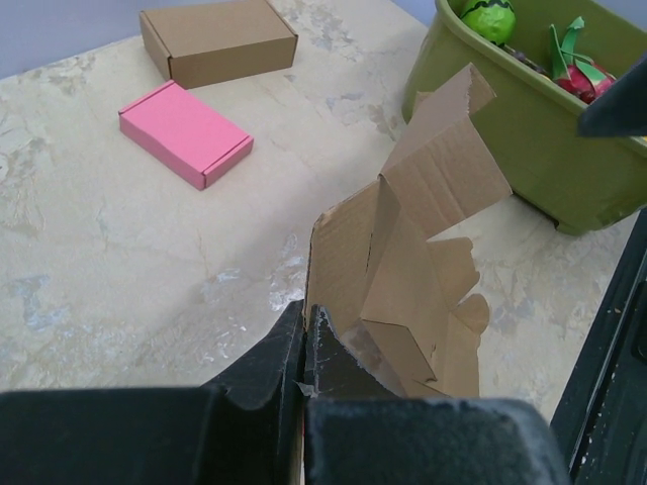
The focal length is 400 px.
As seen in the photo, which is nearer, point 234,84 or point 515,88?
point 515,88

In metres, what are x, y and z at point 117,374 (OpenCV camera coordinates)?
(-0.180, 0.109, 0.331)

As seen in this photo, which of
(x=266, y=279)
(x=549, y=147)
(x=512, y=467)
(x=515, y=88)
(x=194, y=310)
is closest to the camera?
(x=512, y=467)

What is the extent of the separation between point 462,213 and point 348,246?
6.0 centimetres

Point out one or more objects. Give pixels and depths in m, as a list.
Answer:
- olive green plastic bin (505, 131): 0.494 m

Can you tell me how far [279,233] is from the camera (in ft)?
1.433

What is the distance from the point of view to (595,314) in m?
0.494

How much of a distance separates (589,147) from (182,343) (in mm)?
479

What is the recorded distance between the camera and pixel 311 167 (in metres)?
0.496

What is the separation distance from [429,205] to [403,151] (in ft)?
0.105

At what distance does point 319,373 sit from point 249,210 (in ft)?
1.236

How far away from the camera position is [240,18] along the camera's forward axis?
0.527m

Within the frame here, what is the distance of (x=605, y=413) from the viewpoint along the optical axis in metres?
0.425

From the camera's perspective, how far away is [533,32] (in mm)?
611

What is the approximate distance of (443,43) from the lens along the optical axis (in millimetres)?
463

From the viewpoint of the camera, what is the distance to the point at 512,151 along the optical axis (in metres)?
0.508

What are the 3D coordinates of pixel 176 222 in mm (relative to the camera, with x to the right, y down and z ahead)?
(-161, -24, 413)

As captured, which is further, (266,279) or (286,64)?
(286,64)
